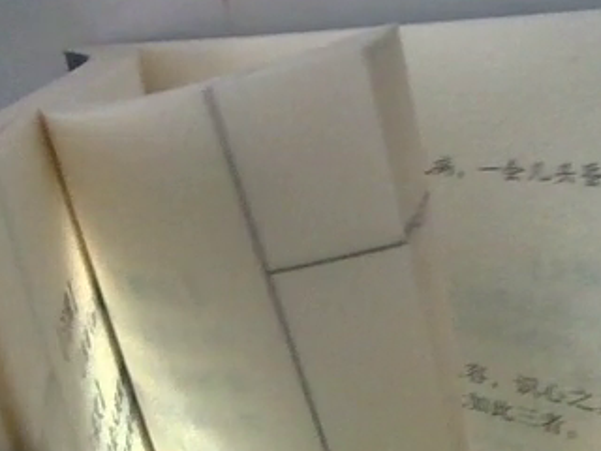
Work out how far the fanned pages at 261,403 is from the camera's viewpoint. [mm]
I'd estimate 75 mm.
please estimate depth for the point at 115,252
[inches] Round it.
It's 3 in away.
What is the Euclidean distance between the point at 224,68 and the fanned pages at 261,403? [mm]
I get 72 mm.
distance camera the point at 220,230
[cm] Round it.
Somewhere near 7 cm.
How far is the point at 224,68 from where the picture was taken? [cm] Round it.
I'd estimate 13 cm.
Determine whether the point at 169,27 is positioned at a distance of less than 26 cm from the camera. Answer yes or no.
Yes
